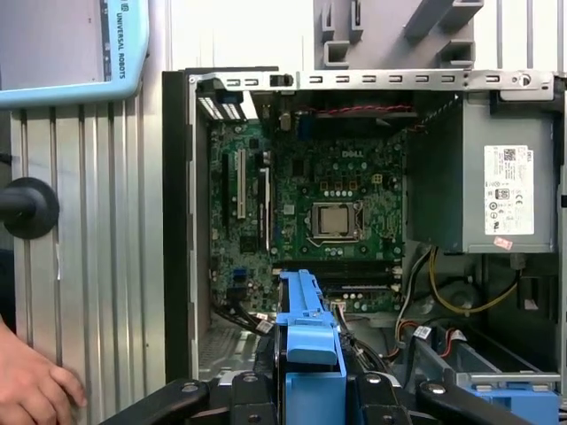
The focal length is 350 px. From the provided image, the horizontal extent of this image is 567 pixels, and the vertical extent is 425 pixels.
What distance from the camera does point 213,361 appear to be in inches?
13.45

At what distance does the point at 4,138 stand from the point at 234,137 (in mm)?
325

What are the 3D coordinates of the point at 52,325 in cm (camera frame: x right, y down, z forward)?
(-31.4, 14.8, 47.1)

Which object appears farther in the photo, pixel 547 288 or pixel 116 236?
pixel 116 236

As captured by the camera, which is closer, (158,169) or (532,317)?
(532,317)

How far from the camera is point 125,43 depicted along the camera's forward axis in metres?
0.42

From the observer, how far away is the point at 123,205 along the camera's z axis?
0.47m

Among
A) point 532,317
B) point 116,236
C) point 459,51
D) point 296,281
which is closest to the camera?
point 296,281

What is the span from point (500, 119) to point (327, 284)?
10.07 inches

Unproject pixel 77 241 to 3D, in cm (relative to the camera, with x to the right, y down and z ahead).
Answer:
(-27.8, 3.3, 46.8)

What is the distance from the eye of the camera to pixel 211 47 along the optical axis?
45.9 centimetres

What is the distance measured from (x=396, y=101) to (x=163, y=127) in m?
0.20

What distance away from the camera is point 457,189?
314 millimetres

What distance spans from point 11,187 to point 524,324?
2.082 ft

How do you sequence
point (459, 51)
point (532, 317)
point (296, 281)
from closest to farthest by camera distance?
point (296, 281), point (532, 317), point (459, 51)

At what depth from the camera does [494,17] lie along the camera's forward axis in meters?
0.46

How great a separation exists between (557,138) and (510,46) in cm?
23.2

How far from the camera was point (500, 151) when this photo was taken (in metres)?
0.30

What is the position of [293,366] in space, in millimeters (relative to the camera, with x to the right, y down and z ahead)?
(4, 55, 129)

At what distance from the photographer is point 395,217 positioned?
1.459 feet

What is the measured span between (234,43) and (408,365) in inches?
17.64

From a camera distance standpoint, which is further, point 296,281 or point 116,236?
point 116,236

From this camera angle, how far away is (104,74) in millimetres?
430
